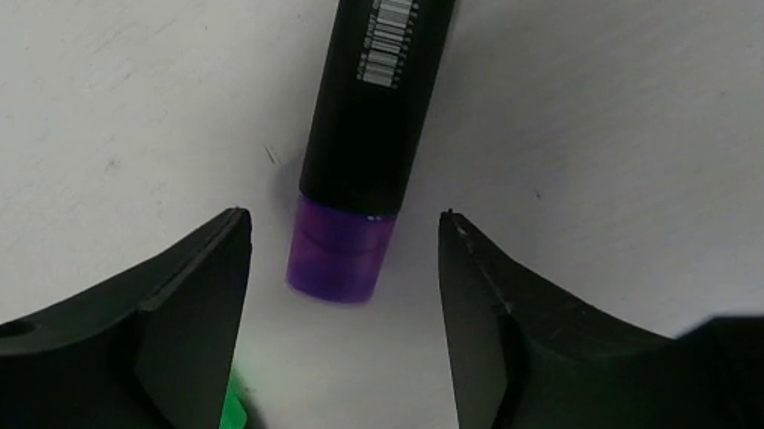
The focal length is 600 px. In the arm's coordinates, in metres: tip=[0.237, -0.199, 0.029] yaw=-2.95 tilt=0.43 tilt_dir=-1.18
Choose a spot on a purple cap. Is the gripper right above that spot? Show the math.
Purple cap: pixel (341, 253)
Going straight down, the gripper lands at: (343, 216)
Offset right in the image ≈ 0.000 m
Offset up in the image ≈ -0.012 m
Image right, in the arm's axes = (cos(yaw), sin(yaw)) = (cos(-2.95), sin(-2.95)) = (-0.982, -0.190)
Image up, in the arm's axes = (-sin(yaw), cos(yaw)) = (0.190, -0.982)
Move = offset right × image right + offset up × image up = 0.000 × (-0.982, -0.190) + (-0.012) × (0.190, -0.982) = (-0.002, 0.012) m
Goal = tip + move = (0.237, -0.199) + (-0.002, 0.012) = (0.235, -0.187) m
Length of the move = √((-0.002)² + 0.012²) = 0.012 m
Lined up (within 0.02 m)? 0.012 < 0.02, so yes
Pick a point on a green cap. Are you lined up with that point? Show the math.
Green cap: pixel (234, 419)
Going straight down, the gripper lands at: (343, 216)
Offset right in the image ≈ -0.041 m
Offset up in the image ≈ -0.091 m
Image right, in the arm's axes = (cos(yaw), sin(yaw)) = (cos(-2.95), sin(-2.95)) = (-0.982, -0.190)
Image up, in the arm's axes = (-sin(yaw), cos(yaw)) = (0.190, -0.982)
Move = offset right × image right + offset up × image up = -0.041 × (-0.982, -0.190) + (-0.091) × (0.190, -0.982) = (0.023, 0.097) m
Goal = tip + move = (0.237, -0.199) + (0.023, 0.097) = (0.260, -0.102) m
Length of the move = √(0.023² + 0.097²) = 0.100 m
Lined up (within 0.02 m)? 0.100 ≥ 0.02, so no
